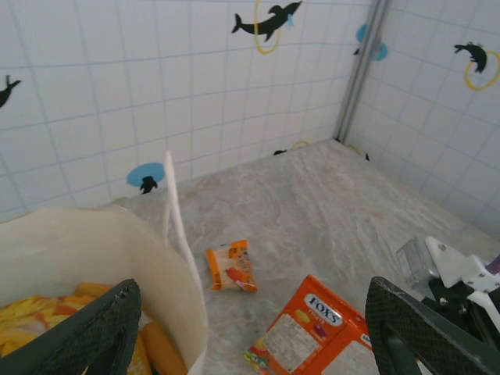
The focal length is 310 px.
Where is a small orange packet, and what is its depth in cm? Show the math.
Location: (230, 265)
Endpoints: (211, 273), (250, 265)
Apparent size = sqrt((250 - 211)^2 + (273 - 265)^2) = 40 px
Actual size ≈ 6.8 cm
Depth = focal length * actual size / apparent size = 310 * 6.8 / 40 = 52.7 cm
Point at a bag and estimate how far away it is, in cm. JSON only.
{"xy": [55, 249], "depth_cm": 26.9}
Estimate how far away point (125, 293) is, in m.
0.085
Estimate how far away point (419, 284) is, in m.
0.233
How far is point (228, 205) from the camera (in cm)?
66.9
